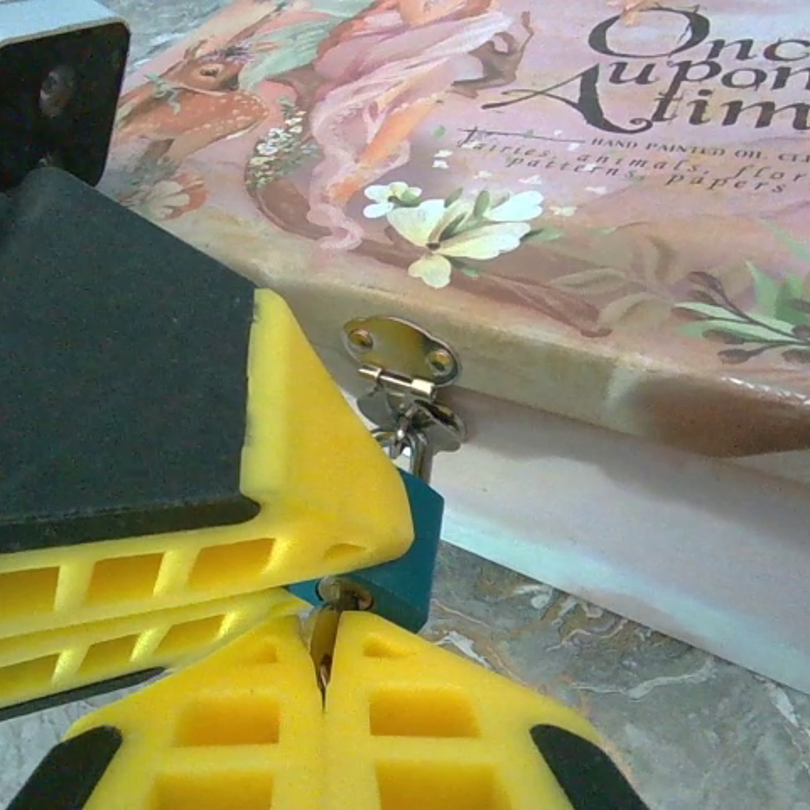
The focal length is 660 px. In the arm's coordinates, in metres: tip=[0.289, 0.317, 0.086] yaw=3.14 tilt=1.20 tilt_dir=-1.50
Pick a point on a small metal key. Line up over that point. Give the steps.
Small metal key: at (326, 623)
Spot straight below the gripper: (325, 655)
Gap right in the picture ~ 0.001 m
Gap up in the picture ~ 0.001 m
Picture right, in the arm's axes = (cos(yaw), sin(yaw)) = (cos(3.14), sin(3.14)) = (-1.000, 0.002)
Picture up, in the arm's axes = (-sin(yaw), cos(yaw)) = (-0.002, -1.000)
Move = gap right * picture right + gap up * picture up = 0.001 * (-1.000, 0.002) + 0.001 * (-0.002, -1.000) = (-0.001, -0.001) m
New position = tip + move = (0.289, 0.317) + (-0.001, -0.001) = (0.288, 0.316) m
Length of the move = sqrt((-0.001)**2 + (-0.001)**2) = 0.001 m
Lined up before moving (within 0.02 m)? 0.001 < 0.02, so yes
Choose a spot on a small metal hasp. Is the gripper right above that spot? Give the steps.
Small metal hasp: at (400, 356)
Spot straight below the gripper: (325, 655)
Gap right in the picture ~ 0.017 m
Gap up in the picture ~ 0.050 m
Picture right, in the arm's axes = (cos(yaw), sin(yaw)) = (cos(3.14), sin(3.14)) = (-1.000, 0.002)
Picture up, in the arm's axes = (-sin(yaw), cos(yaw)) = (-0.002, -1.000)
Move = gap right * picture right + gap up * picture up = 0.017 * (-1.000, 0.002) + 0.050 * (-0.002, -1.000) = (-0.017, -0.050) m
New position = tip + move = (0.289, 0.317) + (-0.017, -0.050) = (0.272, 0.267) m
Length of the move = sqrt((-0.017)**2 + (-0.050)**2) = 0.053 m
Lined up (within 0.02 m)? 0.053 >= 0.02, so no
